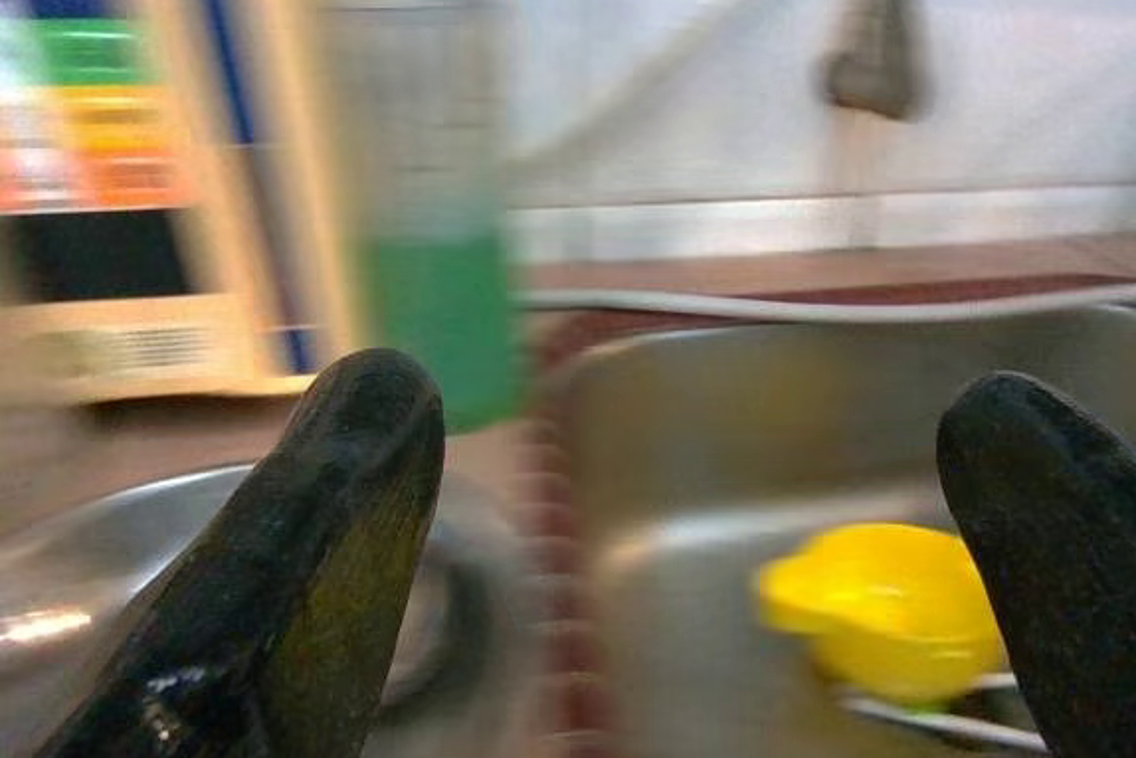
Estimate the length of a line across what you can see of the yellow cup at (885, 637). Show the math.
Actual size ≈ 9.5 cm
Edges: (846, 527), (909, 706)
Size in pixels = √((909 - 846)² + (706 - 527)²) = 190 px
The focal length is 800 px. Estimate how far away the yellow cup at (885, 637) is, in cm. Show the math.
Depth = focal length × actual size / size in pixels = 800 × 9.5 / 190 = 40.0 cm
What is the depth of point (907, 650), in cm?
36.5
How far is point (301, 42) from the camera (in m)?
0.254
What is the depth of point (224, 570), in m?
0.061
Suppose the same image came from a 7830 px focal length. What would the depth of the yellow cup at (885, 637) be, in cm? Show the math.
Depth = focal length × actual size / size in pixels = 7830 × 9.5 / 190 = 391.5 cm
